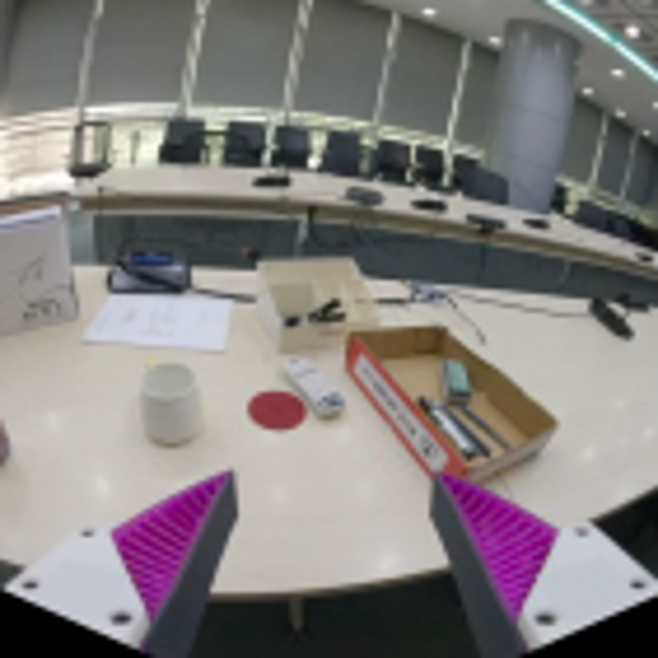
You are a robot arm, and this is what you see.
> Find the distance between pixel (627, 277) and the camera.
About 3.54 m.
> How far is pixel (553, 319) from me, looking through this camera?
About 1.15 m.
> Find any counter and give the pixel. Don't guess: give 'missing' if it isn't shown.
(655, 436)
